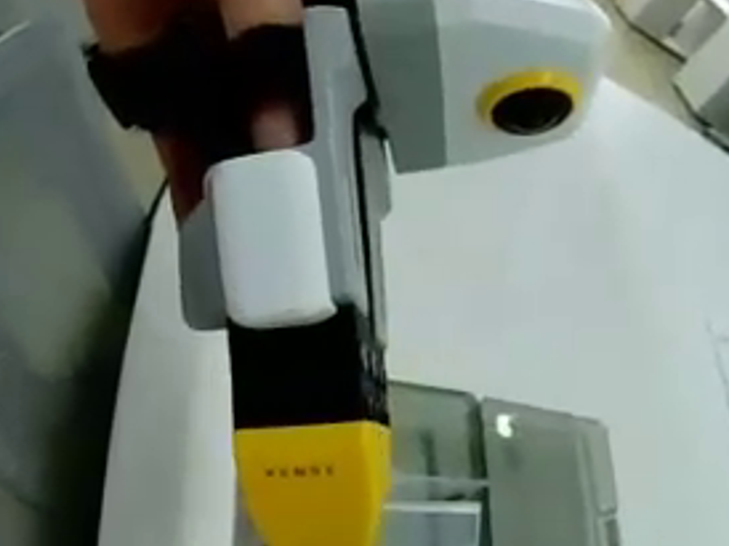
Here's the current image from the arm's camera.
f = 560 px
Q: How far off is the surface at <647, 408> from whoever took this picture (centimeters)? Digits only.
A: 42.9
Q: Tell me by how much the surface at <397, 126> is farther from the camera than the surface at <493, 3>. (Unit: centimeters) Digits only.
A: 3.8
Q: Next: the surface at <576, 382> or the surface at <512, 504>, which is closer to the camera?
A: surface at <512, 504>
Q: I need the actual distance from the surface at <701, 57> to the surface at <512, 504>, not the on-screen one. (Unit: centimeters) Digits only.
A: 402.6
